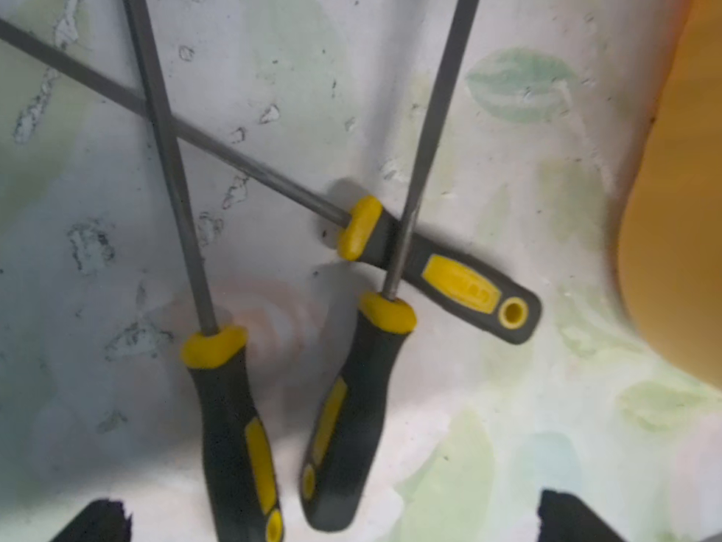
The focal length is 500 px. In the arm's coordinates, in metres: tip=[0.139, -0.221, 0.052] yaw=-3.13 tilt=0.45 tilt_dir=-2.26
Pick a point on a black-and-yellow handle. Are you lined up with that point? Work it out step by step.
Black-and-yellow handle: pixel (240, 476)
Where the gripper would land: (289, 394)
Gap right in the picture ≈ -0.014 m
Gap up in the picture ≈ -0.012 m
Picture right, in the arm's axes = (cos(yaw), sin(yaw)) = (cos(-3.13), sin(-3.13)) = (-1.000, -0.012)
Picture up, in the arm's axes = (-sin(yaw), cos(yaw)) = (0.012, -1.000)
Move = gap right · picture right + gap up · picture up = -0.014 · (-1.000, -0.012) + (-0.012) · (0.012, -1.000) = (0.014, 0.012) m
New position = tip + move = (0.139, -0.221) + (0.014, 0.012) = (0.153, -0.209) m
Distance to move = √(0.014² + 0.012²) = 0.018 m
Lined up (within 0.02 m)? 0.018 < 0.02, so yes
